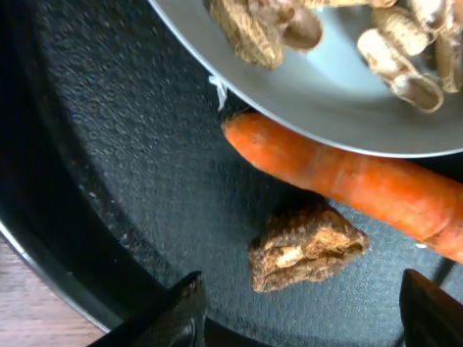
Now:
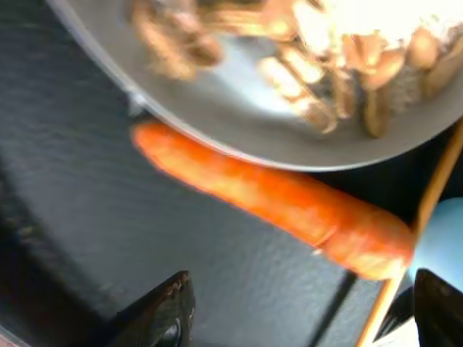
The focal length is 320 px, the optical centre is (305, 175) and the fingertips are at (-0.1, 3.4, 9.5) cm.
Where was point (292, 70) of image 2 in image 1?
[393, 41]
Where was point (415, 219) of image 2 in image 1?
out of view
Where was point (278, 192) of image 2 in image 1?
[383, 185]
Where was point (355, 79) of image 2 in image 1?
out of view
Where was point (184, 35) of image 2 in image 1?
[274, 14]
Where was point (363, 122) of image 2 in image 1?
out of view
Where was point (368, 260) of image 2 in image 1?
out of view
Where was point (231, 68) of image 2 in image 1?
[326, 48]
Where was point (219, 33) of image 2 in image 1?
[312, 7]
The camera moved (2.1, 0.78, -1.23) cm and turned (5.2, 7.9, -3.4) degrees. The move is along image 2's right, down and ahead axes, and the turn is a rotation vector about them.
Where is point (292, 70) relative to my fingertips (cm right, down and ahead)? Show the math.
In image 1: (393, 41)
Lens distortion: small
Without the rotation = (393, 41) rotated by (-5.2, -7.9, 3.4) degrees = (351, 81)
Shift in x = 351 − 292 = 59 px
Pixels from centre = 351 − 305 = 46 px
Depth = (focal length × move right − pixels from centre × move ahead) ÷ shift = (320 × 2.1 − 46 × (-1.23)) ÷ 59 = (672 − (-56.58)) ÷ 59 = 728.58 ÷ 59 = 12.3 cm
Right of the camera = (x − centre x) × depth ÷ focal length = (292 − 305) × 12.3 ÷ 320 = -0.5 cm
Down from the camera = (y − centre y) × depth ÷ focal length = (70 − 175) × 12.3 ÷ 320 = -4.0 cm
Offset = (right, down, depth) − fingertips = (-0.5, -4.0, 12.3) − (-0.1, 3.4, 9.5) = (-0.4, -7.4, 2.8) cm
Between the fingers? no
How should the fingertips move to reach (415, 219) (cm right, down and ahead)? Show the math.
In image 1: out of view, so can't triangulate
Depth ≈ 16.1 cm
Right of the camera = (x − centre x) × depth ÷ focal length = (415 − 305) × 16.1 ÷ 320 = 5.5 cm
Down from the camera = (y − centre y) × depth ÷ focal length = (219 − 175) × 16.1 ÷ 320 = 2.2 cm
Offset = (right, down, depth) − fingertips = (5.5, 2.2, 16.1) − (-0.1, 3.4, 9.5) = (5.6, -1.2, 6.6) cm
Between the fingers? no
